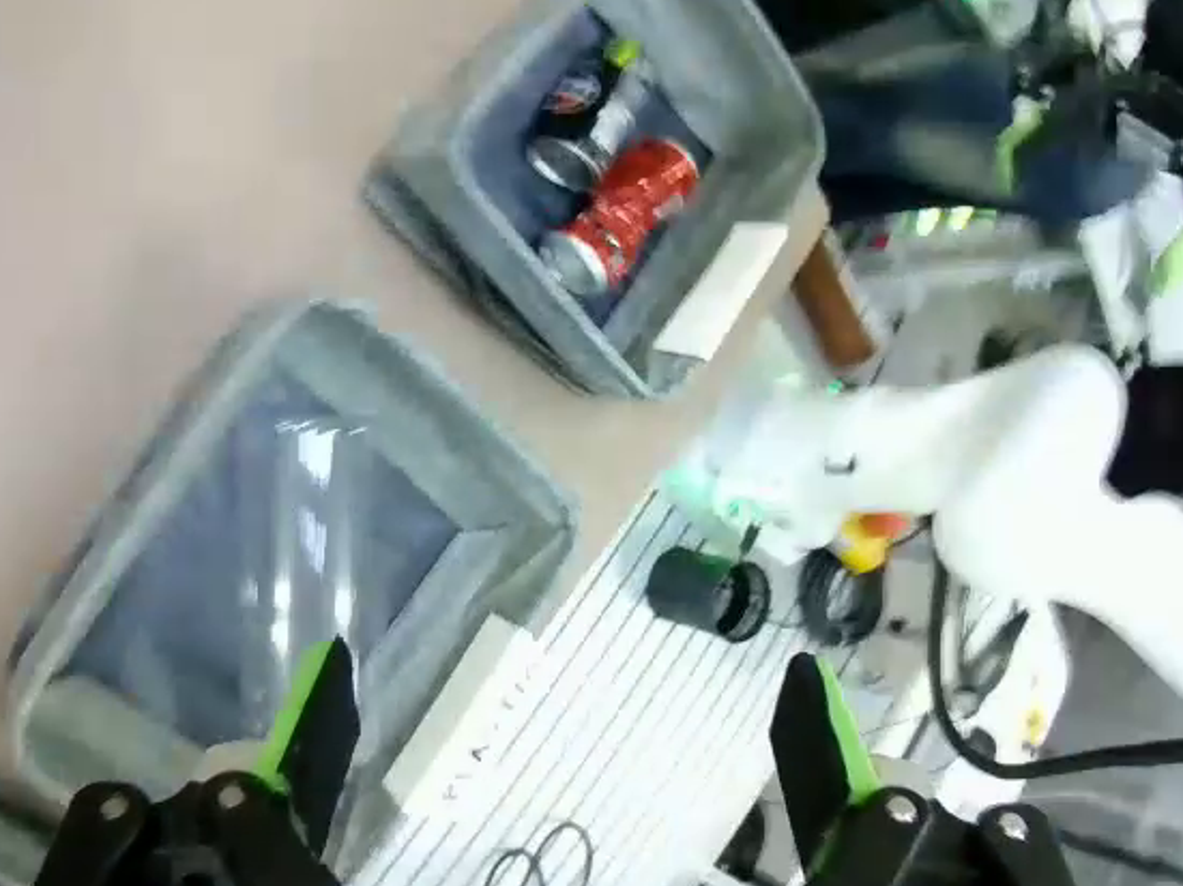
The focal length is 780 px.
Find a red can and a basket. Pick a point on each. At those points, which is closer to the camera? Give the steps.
Red can: pixel (627, 192), depth ≈ 50.3 cm
Basket: pixel (451, 170), depth ≈ 37.5 cm
Compare the depths: 37.5 < 50.3
Closer to the camera: basket
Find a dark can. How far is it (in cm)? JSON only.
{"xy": [580, 116], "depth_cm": 48.0}
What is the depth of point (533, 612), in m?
0.454
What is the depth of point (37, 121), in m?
0.354
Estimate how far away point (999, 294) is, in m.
2.503
